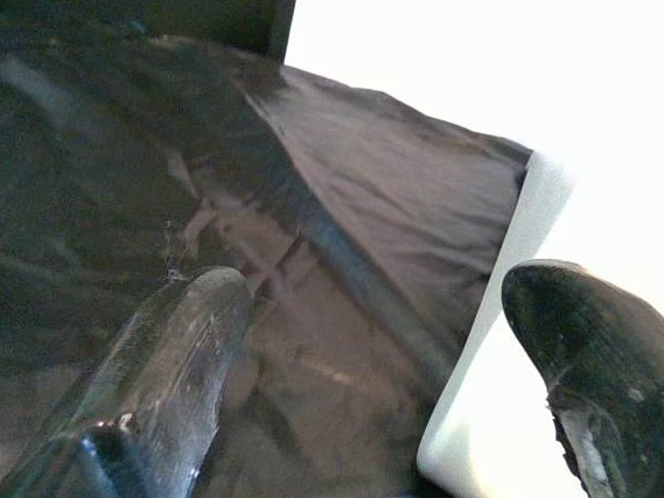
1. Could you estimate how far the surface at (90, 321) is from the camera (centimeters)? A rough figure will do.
~19 cm.
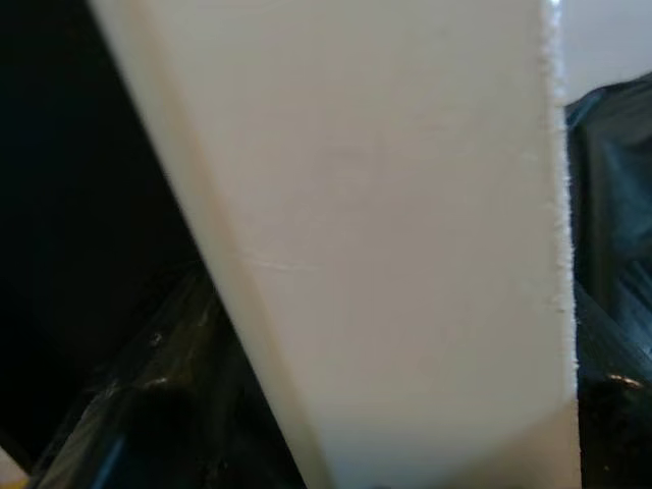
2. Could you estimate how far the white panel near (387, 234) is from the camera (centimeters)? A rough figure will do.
~5 cm.
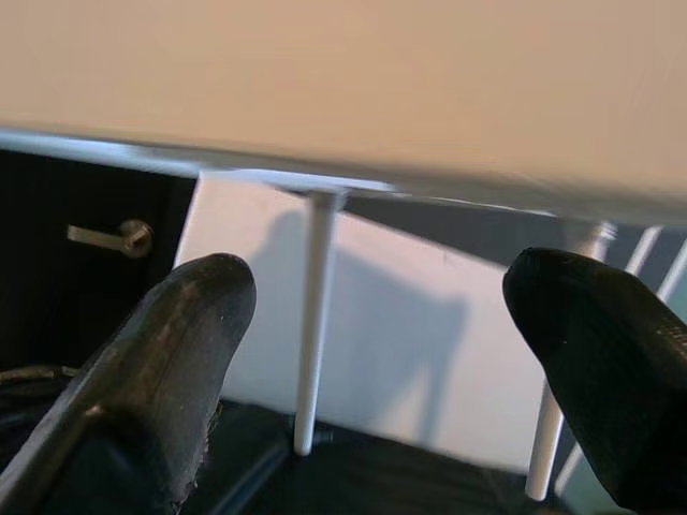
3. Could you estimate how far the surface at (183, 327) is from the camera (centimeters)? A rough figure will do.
~7 cm.
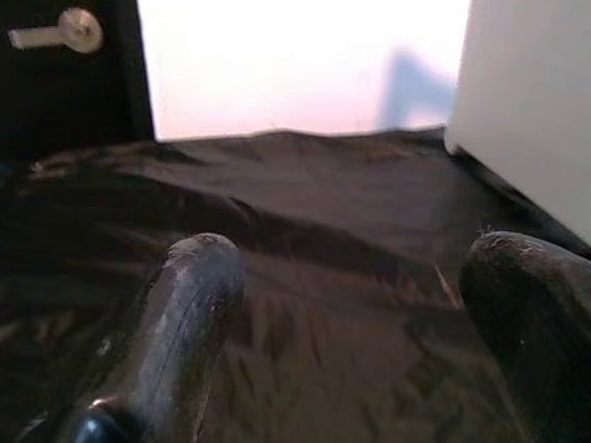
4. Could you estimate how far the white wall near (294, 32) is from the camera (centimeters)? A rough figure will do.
~76 cm.
